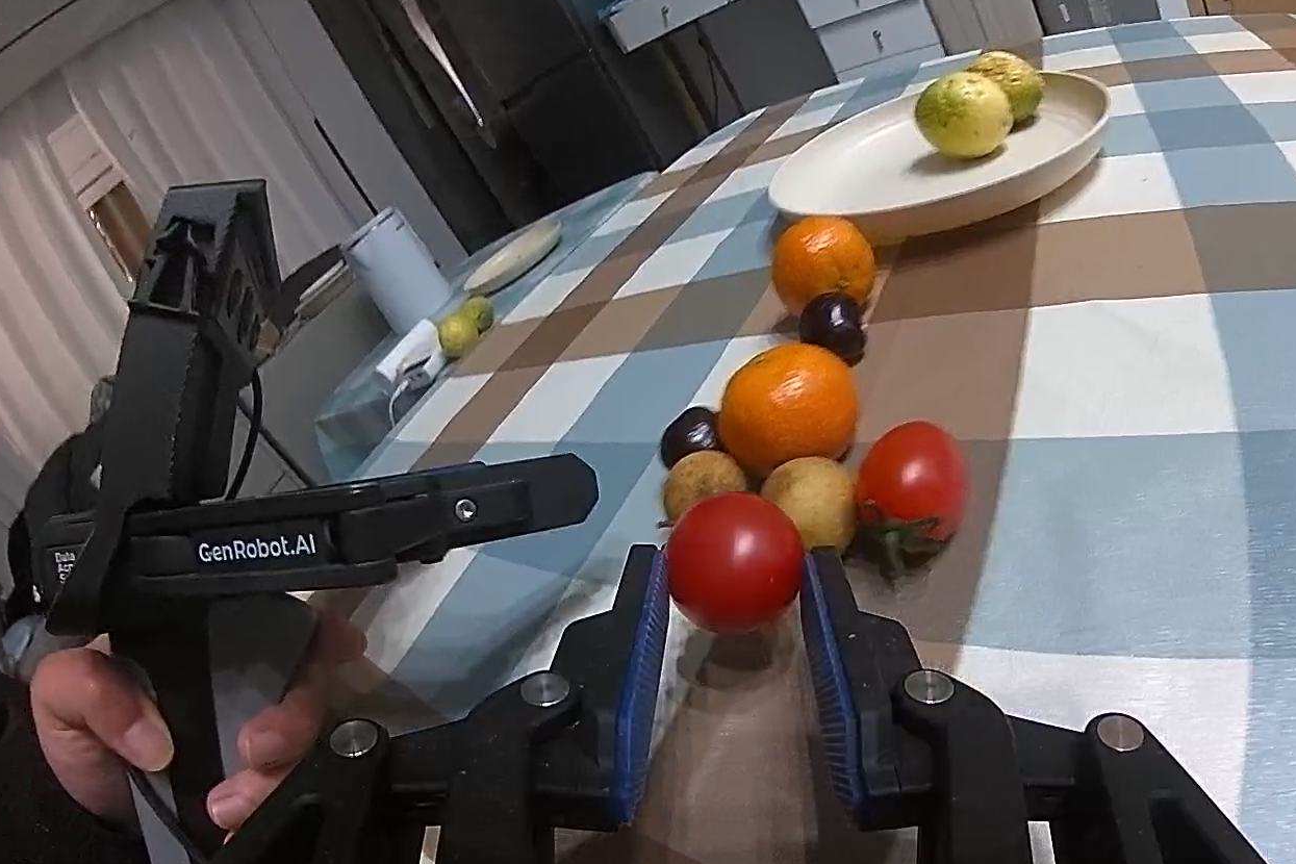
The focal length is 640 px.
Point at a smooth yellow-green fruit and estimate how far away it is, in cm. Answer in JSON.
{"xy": [964, 111], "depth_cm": 28.7}
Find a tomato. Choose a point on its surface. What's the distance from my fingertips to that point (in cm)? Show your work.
Where the fingertips would meet: pixel (736, 588), depth ≈ 12.9 cm
Tomato: pixel (733, 549), depth ≈ 12.2 cm
Forward = object depth − fingertip depth = 12.2 − 12.9 = -0.7 cm
Right of the fingertips ≈ -0.1 cm
Down from the fingertips ≈ -1.0 cm
Total distance = √(forward² + right² + down²) = √((-0.7)² + (-0.1)² + (-1.0)²) = 1.2 cm
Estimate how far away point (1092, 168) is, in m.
0.260
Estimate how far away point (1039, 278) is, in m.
0.217
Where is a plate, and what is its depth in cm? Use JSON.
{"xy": [871, 169], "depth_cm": 36.4}
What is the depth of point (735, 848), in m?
0.115
